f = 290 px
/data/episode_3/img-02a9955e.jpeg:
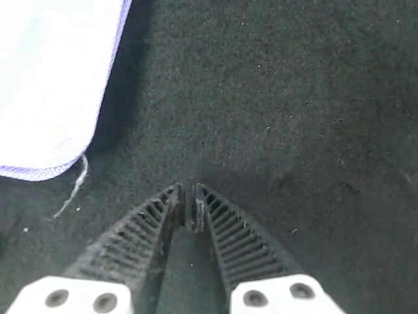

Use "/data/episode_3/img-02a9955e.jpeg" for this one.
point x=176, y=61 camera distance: 6 inches.
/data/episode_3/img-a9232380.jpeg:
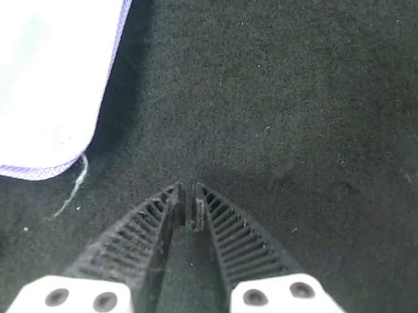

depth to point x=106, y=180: 6 inches.
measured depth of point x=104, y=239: 4 inches.
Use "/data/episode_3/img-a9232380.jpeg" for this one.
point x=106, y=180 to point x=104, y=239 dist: 2 inches.
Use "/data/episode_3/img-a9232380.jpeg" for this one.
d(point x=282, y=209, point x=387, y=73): 4 inches.
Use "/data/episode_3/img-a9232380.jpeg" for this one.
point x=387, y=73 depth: 6 inches.
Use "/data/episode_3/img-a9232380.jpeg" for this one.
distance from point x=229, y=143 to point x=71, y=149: 3 inches.
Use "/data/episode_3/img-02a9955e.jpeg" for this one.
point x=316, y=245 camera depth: 6 inches.
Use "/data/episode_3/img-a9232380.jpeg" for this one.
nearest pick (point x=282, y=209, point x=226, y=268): Point x=226, y=268.
